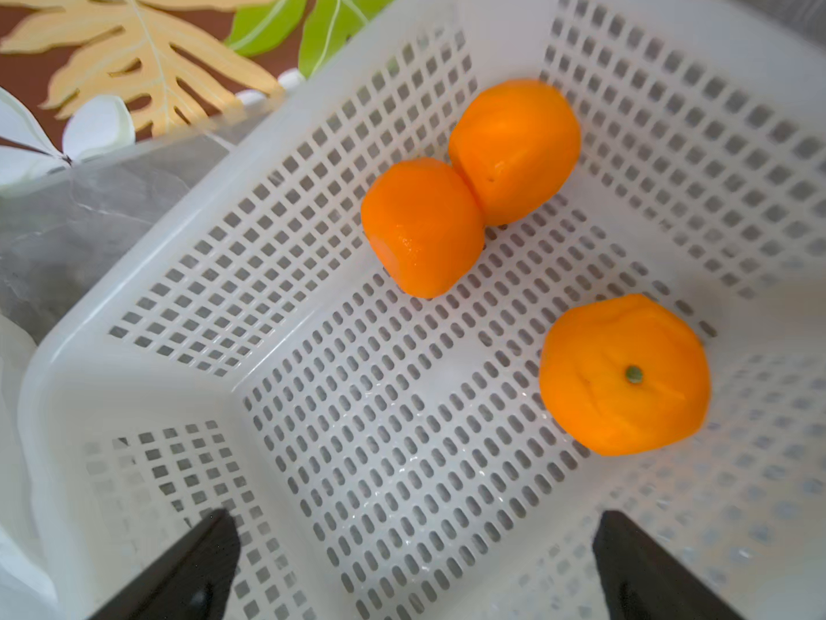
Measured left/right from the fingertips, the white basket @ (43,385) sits 18.5 cm to the left.
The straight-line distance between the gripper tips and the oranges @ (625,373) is 12.9 cm.
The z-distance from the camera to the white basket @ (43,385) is 19.1 cm.
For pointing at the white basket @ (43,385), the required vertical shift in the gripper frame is down.
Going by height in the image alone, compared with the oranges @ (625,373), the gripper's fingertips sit lower.
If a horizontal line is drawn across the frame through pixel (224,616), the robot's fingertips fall above it.
